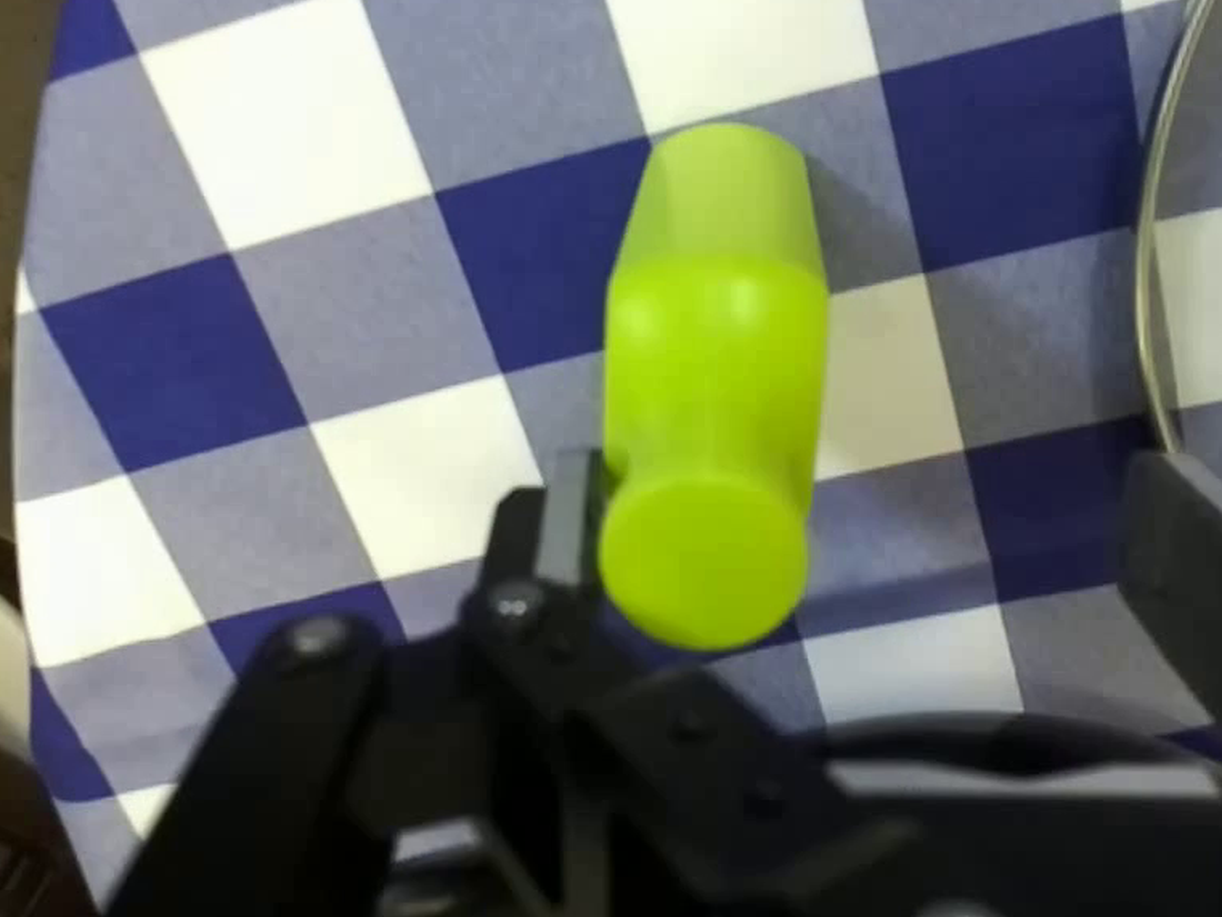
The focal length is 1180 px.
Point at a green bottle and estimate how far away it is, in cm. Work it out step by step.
Position in the image: (715, 297)
Endpoints: (606, 381), (821, 391)
Size in pixels = √((821 − 606)² + (391 − 381)²) = 215 px
Actual size ≈ 2.9 cm
Distance = focal length × actual size ÷ size in pixels = 1180 × 2.9 ÷ 215 = 15.9 cm
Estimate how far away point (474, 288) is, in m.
0.25
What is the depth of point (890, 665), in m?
0.28
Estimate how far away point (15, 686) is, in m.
0.71
